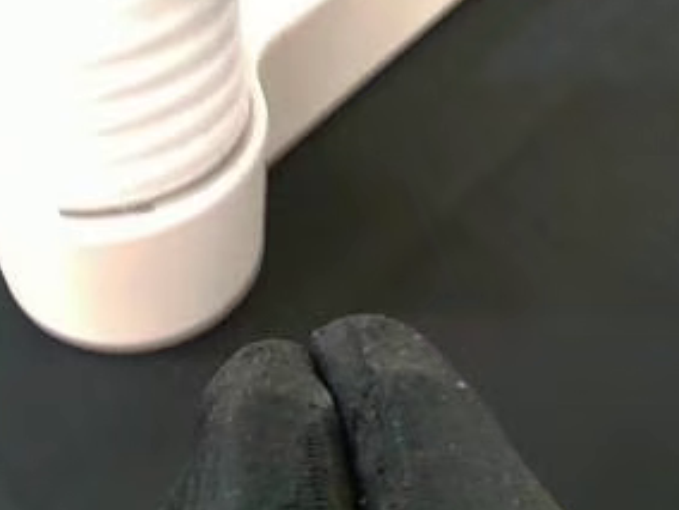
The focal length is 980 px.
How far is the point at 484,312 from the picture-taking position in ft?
0.668

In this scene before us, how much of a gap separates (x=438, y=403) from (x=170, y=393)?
119 mm

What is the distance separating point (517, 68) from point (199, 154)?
112mm

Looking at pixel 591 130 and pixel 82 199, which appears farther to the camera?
pixel 591 130

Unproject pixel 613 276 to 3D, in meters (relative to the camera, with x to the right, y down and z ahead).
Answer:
(0.057, 0.005, 0.210)

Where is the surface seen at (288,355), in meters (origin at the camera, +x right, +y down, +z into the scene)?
(-0.005, 0.009, 0.089)

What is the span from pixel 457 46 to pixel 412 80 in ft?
0.058

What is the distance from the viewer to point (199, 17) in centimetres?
15.2

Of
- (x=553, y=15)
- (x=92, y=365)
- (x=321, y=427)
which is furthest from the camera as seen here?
(x=553, y=15)

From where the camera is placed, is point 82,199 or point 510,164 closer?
point 82,199

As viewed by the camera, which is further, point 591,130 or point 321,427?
point 591,130

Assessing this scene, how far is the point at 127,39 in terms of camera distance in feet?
0.477

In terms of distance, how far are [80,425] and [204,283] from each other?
1.42 inches

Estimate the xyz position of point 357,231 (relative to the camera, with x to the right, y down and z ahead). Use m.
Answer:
(0.004, -0.005, 0.216)

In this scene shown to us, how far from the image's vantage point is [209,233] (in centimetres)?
17.9

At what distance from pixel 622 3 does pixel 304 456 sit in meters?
0.225

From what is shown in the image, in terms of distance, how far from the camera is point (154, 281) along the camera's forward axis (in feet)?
0.593

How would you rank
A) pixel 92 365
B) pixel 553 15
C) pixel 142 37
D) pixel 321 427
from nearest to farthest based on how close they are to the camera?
pixel 321 427 → pixel 142 37 → pixel 92 365 → pixel 553 15

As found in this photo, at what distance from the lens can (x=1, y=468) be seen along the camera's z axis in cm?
17.9

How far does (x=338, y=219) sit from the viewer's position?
218 mm

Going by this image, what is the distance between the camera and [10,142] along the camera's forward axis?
0.157m

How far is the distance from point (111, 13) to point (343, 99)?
10.6 centimetres

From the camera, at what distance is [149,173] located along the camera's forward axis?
162 mm
